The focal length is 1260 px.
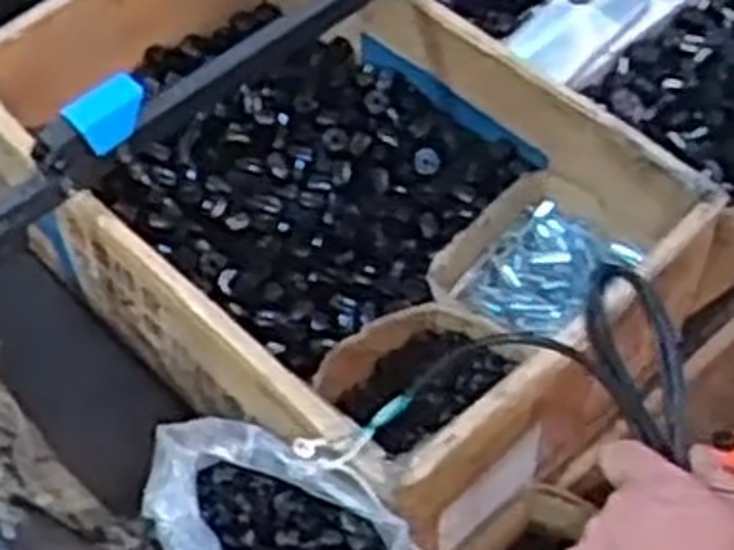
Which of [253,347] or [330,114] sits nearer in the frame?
[253,347]

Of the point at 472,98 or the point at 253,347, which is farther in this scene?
the point at 472,98

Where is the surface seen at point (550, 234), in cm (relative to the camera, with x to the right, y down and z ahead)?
(15.2, -3.4, 104.1)

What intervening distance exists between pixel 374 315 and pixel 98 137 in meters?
0.260

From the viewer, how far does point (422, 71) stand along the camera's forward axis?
1.110 m

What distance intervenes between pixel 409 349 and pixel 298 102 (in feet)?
0.942

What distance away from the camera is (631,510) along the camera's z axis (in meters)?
0.627

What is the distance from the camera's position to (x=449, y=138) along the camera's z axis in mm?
1063

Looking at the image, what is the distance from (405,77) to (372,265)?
0.651ft

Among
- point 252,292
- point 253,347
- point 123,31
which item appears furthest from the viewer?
point 123,31

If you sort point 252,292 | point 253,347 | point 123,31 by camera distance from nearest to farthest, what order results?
point 253,347 → point 252,292 → point 123,31

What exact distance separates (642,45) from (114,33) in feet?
1.571

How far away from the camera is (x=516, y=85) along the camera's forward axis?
1000 mm

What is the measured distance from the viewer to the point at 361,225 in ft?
3.443

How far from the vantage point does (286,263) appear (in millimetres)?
1020

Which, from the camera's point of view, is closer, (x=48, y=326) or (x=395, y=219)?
(x=395, y=219)

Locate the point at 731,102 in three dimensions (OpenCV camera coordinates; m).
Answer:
(0.327, -0.155, 1.129)

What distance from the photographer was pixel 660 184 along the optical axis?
36.27 inches

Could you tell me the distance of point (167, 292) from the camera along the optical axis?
87.6 centimetres

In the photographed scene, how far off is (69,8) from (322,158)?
25.0 centimetres

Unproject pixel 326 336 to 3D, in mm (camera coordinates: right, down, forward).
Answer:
(-32, 48, 994)

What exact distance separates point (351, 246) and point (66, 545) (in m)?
0.385

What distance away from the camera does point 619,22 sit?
117.2 cm
